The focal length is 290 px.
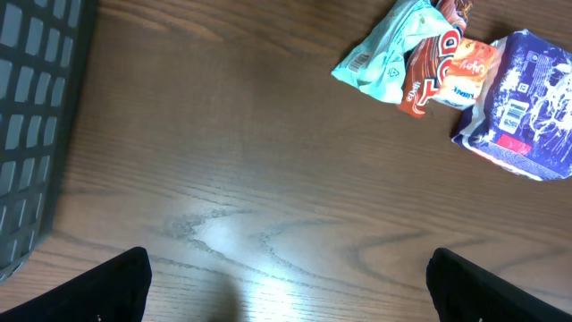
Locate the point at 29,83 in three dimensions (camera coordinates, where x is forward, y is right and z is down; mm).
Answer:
(220, -199, -60)

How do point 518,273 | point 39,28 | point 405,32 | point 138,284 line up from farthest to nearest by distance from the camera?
point 518,273 → point 405,32 → point 39,28 → point 138,284

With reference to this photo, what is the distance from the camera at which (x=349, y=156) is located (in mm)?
349

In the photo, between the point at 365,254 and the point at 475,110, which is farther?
the point at 365,254

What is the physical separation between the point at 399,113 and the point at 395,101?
1.84 inches

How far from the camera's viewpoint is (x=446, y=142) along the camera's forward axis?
0.36 m

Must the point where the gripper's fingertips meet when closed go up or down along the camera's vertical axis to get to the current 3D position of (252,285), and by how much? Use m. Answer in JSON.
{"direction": "down", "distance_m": 0.118}

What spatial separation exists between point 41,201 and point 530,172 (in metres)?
0.52

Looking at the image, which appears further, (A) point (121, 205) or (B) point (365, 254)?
(B) point (365, 254)

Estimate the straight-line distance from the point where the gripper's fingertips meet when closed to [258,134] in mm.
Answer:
253

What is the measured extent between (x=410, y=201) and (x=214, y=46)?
0.975 feet

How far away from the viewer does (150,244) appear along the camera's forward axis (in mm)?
339

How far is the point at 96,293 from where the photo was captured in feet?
0.23

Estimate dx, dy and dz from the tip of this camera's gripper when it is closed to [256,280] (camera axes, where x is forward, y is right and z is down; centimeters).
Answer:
(25.8, -3.7, 11.1)

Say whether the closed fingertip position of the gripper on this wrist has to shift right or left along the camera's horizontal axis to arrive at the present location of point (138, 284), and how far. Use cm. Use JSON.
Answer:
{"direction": "left", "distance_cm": 4.5}

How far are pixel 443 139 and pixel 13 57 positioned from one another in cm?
41.6

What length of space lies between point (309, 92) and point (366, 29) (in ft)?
0.33

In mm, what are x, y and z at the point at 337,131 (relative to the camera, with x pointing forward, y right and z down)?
(345, 58, -36)

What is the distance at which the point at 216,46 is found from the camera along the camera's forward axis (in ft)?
1.06

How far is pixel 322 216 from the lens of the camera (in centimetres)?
35.3

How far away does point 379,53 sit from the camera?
0.29 metres

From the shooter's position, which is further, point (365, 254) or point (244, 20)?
point (365, 254)

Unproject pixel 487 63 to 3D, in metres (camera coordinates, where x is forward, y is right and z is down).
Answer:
(0.315, 0.218, -0.107)

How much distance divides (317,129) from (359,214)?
0.12 meters

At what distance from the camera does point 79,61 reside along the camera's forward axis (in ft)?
0.96

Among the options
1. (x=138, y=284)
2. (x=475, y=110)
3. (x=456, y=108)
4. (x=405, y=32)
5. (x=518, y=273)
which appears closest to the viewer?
(x=138, y=284)

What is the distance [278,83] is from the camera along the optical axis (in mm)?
334
